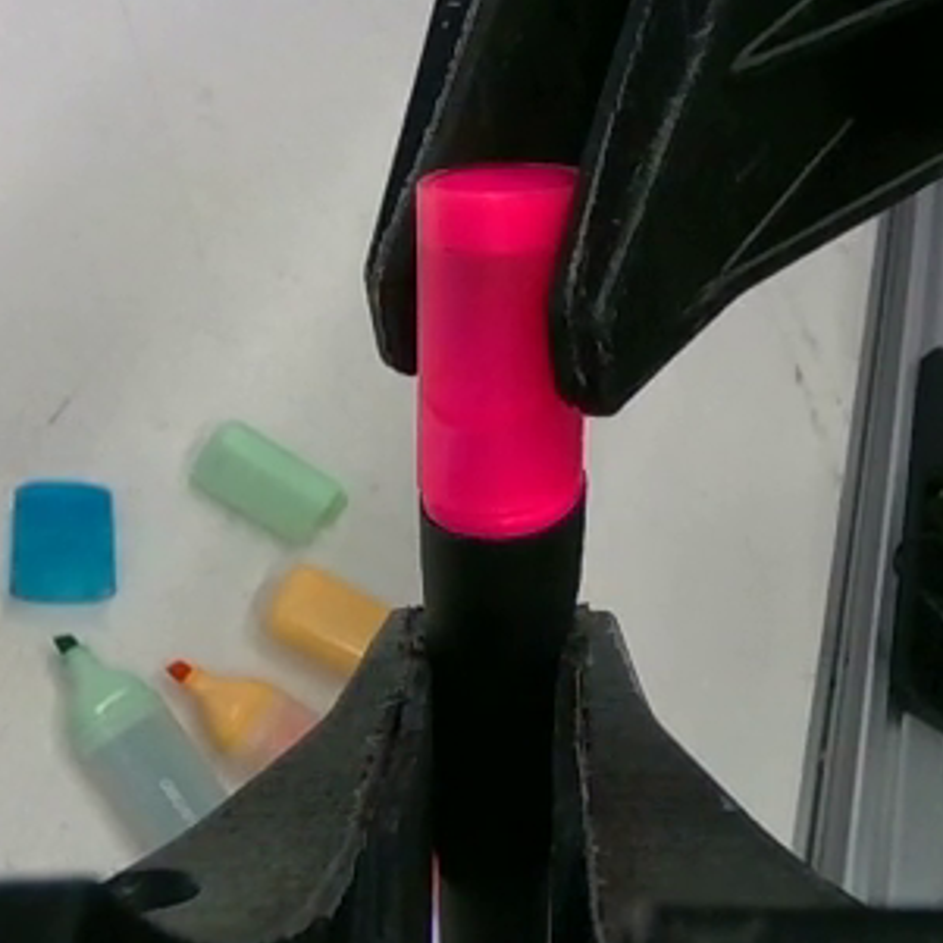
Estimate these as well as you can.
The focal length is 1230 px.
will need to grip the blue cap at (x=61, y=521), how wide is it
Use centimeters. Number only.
2.5

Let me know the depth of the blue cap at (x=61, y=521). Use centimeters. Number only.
33.0

